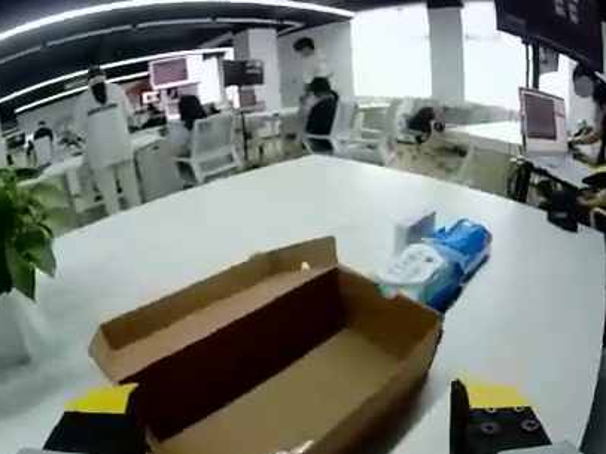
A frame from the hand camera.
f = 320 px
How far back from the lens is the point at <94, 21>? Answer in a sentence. The distance between the lens and the point at <94, 21> is 130.1 inches.
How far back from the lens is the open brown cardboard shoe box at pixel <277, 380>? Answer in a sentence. The distance between the lens and the open brown cardboard shoe box at pixel <277, 380> is 12.9 inches.
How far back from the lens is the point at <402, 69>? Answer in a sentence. The distance between the lens and the point at <402, 69> is 195.5 inches.
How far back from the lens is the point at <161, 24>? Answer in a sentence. The distance between the lens and the point at <161, 24> is 169.4 inches.
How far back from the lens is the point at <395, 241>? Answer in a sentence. The distance between the lens and the point at <395, 241> is 22.3 inches.
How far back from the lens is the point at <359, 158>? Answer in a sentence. The distance between the lens and the point at <359, 158> is 98.9 inches.
